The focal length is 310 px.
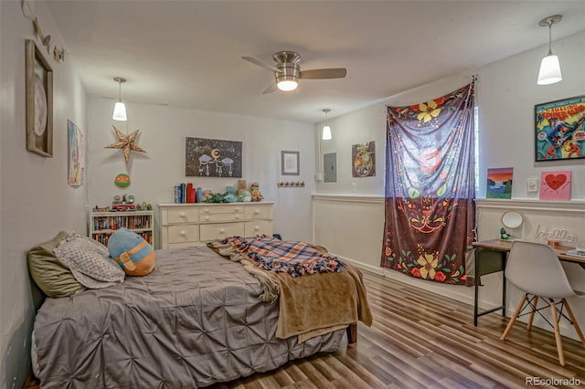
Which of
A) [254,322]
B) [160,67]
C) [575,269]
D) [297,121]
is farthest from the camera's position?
[297,121]

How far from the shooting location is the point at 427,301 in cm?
342

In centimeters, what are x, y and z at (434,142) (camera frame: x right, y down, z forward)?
(166, -60, 363)

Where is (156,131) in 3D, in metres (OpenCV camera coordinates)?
(-2.00, -0.92, 4.59)

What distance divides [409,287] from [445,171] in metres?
1.51

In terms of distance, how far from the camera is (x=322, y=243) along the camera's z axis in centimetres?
572

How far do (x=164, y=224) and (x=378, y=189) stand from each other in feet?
9.99

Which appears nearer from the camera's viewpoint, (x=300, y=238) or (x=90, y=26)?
(x=90, y=26)

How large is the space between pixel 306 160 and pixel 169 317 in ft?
14.3

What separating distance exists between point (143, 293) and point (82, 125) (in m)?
2.77

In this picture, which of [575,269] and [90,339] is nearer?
[90,339]

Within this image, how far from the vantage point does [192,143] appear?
15.8 ft

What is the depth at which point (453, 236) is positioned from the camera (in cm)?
342

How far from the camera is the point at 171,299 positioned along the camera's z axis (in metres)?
1.89

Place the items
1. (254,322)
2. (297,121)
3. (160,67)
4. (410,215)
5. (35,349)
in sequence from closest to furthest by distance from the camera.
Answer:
(35,349) → (254,322) → (160,67) → (410,215) → (297,121)

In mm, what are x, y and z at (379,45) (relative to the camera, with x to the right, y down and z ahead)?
(753, -1289, 2689)

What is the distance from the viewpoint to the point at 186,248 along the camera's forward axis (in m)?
3.20

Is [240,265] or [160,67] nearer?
[240,265]

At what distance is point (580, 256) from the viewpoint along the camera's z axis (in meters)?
2.19

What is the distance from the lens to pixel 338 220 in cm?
529

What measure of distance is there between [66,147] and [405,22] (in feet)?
9.64

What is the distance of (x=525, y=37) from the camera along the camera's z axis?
261cm

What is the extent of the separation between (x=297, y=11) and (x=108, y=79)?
8.22 ft
